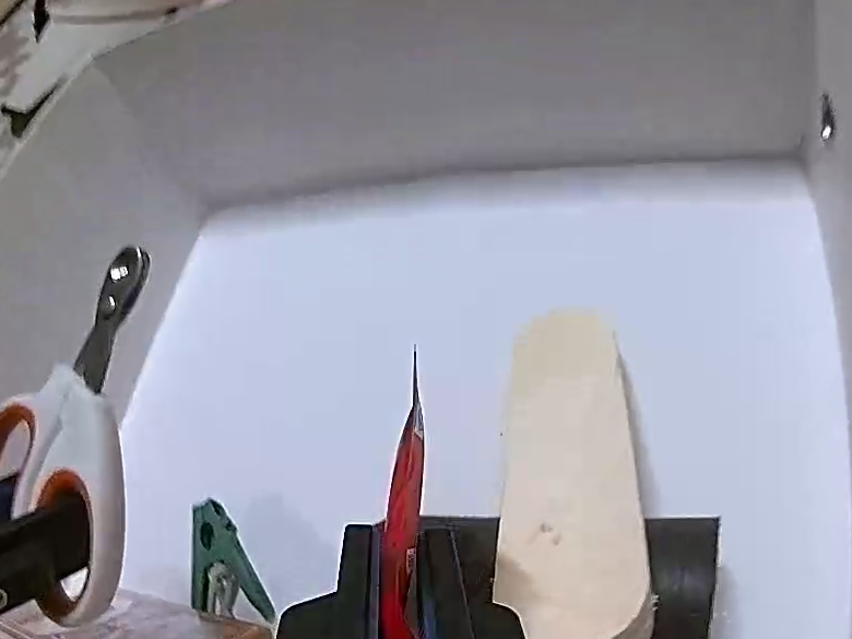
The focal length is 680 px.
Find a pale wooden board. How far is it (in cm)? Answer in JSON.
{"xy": [575, 567], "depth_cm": 13.6}
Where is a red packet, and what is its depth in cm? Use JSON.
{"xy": [399, 636], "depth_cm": 10.0}
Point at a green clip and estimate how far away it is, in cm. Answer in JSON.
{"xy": [223, 571], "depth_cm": 23.1}
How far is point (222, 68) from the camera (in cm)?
26.5
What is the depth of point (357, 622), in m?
0.090
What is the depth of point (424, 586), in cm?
10.2
